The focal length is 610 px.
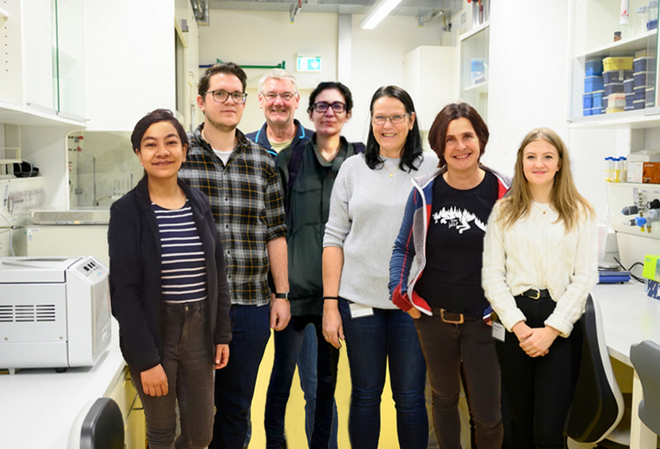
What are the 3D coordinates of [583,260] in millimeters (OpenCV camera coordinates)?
(604, 86, 1452)

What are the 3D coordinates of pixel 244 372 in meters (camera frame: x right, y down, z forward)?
(-0.25, 0.43, 1.79)

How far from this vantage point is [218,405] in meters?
1.75

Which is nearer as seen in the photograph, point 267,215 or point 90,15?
point 267,215

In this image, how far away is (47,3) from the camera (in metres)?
2.37

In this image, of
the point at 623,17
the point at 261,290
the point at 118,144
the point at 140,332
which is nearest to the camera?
the point at 140,332

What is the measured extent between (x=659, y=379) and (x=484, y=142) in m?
0.76

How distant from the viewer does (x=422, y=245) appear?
157cm

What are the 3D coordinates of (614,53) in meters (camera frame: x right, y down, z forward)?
(1.22, -0.73, 2.60)

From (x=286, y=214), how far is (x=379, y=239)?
1.16 ft

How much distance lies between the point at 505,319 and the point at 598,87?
1.59 m

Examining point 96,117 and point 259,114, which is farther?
point 259,114

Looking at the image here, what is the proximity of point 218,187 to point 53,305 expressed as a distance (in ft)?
1.86

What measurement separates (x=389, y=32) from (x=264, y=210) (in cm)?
536

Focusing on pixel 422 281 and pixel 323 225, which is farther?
pixel 323 225

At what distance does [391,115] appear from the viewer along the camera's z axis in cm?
169

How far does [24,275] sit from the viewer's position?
168 cm

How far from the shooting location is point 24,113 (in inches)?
84.6

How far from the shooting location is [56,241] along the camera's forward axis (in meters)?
2.42

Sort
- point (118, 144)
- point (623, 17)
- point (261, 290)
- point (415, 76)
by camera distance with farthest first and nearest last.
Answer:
point (415, 76) → point (118, 144) → point (623, 17) → point (261, 290)

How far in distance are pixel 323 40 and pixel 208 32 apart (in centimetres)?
122

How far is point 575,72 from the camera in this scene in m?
2.78

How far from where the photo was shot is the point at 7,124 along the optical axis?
2.69m
